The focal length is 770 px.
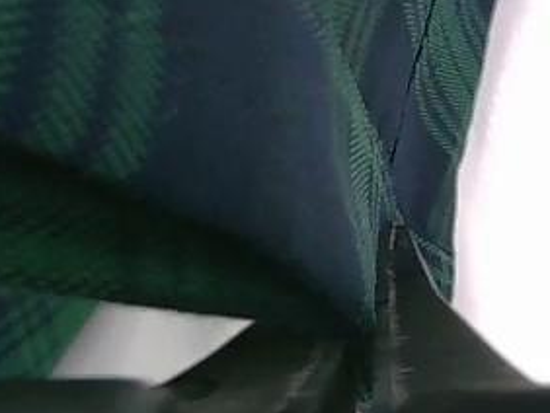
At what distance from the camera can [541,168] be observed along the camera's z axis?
0.228 metres

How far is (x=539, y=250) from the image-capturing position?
8.96 inches

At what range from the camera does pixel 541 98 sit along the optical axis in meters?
0.229

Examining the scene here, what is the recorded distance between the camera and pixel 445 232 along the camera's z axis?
22.3 centimetres

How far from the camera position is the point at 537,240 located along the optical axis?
22.8cm

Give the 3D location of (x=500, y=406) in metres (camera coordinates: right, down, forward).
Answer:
(0.010, 0.009, 0.033)

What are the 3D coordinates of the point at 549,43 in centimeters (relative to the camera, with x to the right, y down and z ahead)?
(8.6, -5.1, 22.9)

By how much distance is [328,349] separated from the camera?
0.091 m

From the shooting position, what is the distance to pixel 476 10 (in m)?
0.219

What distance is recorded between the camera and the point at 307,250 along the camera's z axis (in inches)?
4.12

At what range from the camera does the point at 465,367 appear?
8.1 cm
